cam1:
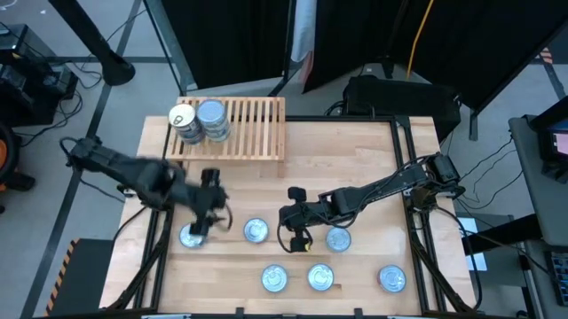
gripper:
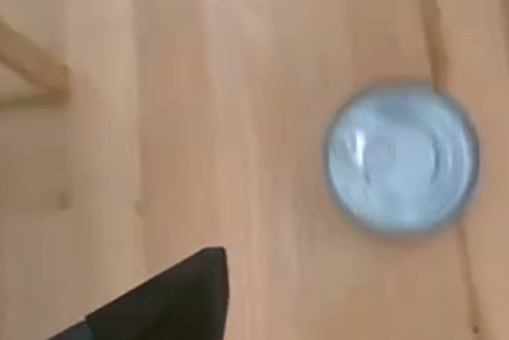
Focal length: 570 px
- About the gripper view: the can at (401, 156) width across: 83 mm
